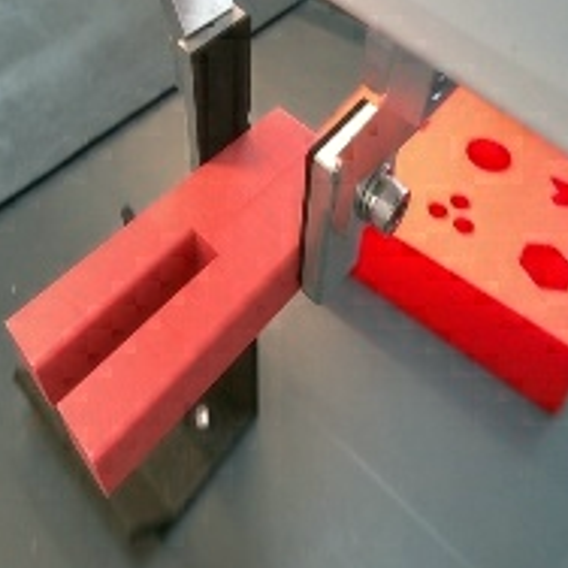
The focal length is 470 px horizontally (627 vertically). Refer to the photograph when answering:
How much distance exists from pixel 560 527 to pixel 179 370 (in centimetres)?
27.8

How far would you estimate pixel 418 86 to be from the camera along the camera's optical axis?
10.5cm

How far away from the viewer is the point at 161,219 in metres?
0.14

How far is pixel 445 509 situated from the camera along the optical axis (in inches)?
11.58

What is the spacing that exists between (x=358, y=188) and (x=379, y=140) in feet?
0.03

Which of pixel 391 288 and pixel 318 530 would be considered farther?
pixel 391 288

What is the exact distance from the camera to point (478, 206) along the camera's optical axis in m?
0.36

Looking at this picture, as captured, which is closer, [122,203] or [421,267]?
[421,267]

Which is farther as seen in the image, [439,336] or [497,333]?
[439,336]

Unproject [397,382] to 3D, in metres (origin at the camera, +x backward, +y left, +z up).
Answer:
(-0.341, -0.080, -0.053)

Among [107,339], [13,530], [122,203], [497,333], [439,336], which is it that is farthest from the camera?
[122,203]

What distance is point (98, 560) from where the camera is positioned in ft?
0.88

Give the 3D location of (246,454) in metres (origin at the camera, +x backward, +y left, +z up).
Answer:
(-0.306, 0.025, -0.084)

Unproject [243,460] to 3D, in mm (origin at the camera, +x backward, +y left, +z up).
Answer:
(-304, 27, -87)

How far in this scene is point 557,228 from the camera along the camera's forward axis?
355 mm

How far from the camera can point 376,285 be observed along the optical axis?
38.0cm

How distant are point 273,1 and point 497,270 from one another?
427 mm

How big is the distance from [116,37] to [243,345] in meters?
0.45

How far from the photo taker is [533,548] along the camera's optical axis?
0.933 feet

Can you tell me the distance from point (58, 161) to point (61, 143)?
0.01m

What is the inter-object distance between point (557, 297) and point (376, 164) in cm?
25.3

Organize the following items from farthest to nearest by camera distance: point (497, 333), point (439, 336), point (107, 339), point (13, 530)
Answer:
point (439, 336), point (497, 333), point (13, 530), point (107, 339)

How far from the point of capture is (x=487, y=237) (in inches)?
13.69
